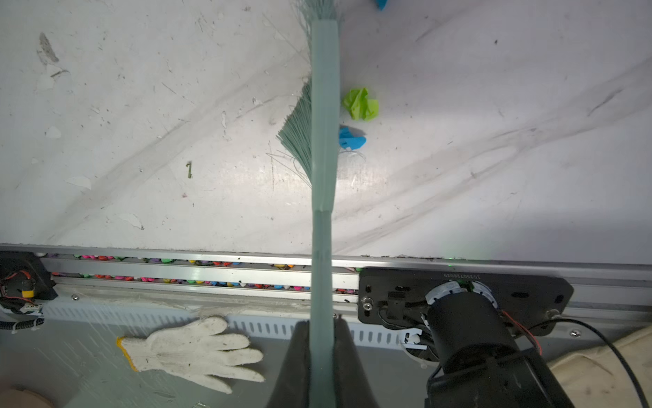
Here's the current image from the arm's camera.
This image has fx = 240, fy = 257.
Depth of the rail near x=205, y=274 from the viewer? Say it as you would aloud.

twenty-eight centimetres

Quick one: the spot at pixel x=543, y=290 or the spot at pixel x=179, y=261, which is farther out from the camera?

the spot at pixel x=179, y=261

The spot at pixel x=460, y=87 is less than 30 centimetres from camera, true? Yes or no?

yes

